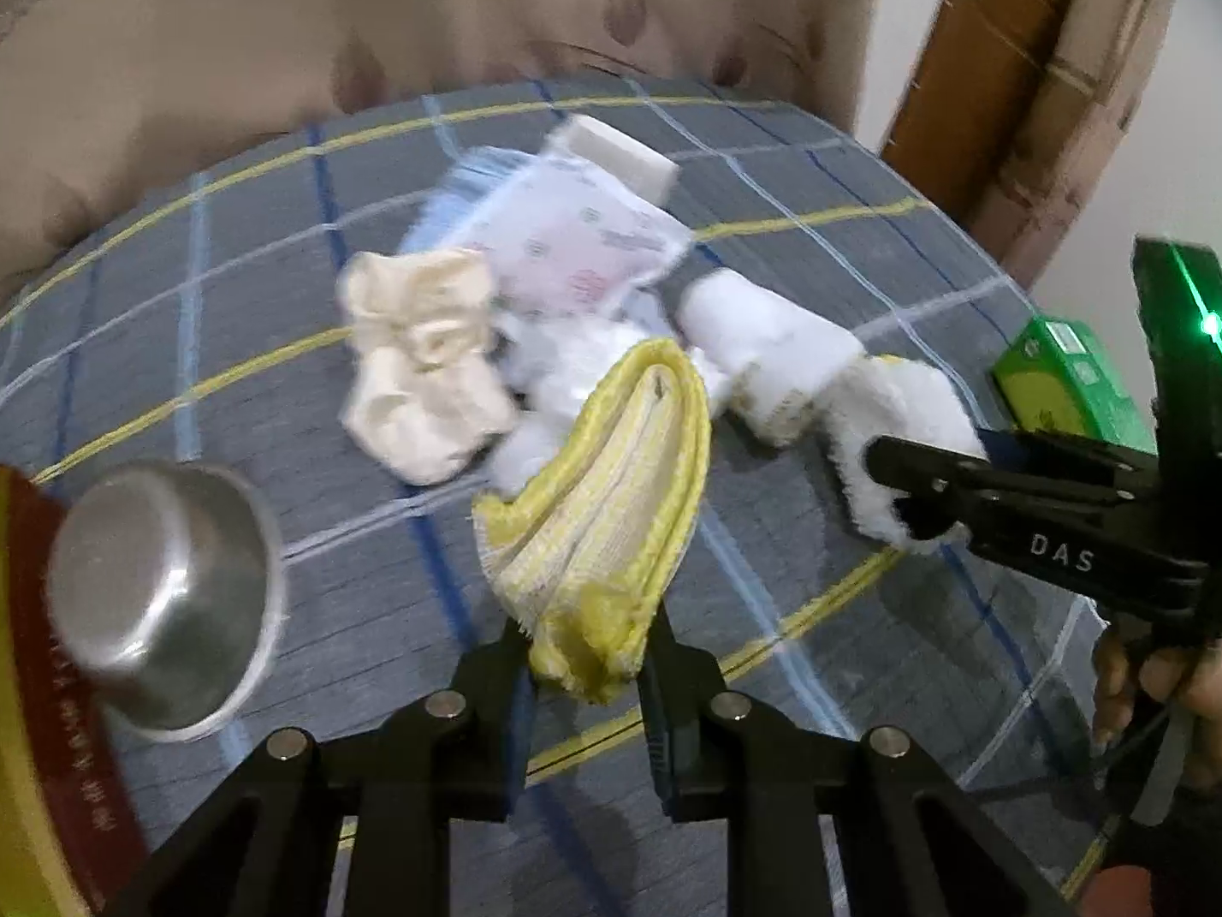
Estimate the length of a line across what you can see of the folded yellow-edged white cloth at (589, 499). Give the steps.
True size ≈ 6.8 cm
Edges: (528, 657), (654, 337)
Size in the image = sqrt((654 - 528)^2 + (657 - 337)^2) = 344 px
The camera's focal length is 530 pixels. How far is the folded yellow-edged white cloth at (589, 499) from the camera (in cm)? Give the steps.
Distance = focal length * true size / size in the image = 530 * 6.8 / 344 = 10.5 cm
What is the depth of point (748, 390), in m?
0.21
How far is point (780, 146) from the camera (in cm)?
41.0
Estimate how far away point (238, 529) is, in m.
0.17
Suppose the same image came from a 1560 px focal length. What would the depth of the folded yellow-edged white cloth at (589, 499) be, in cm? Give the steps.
Distance = focal length * true size / size in the image = 1560 * 6.8 / 344 = 30.8 cm
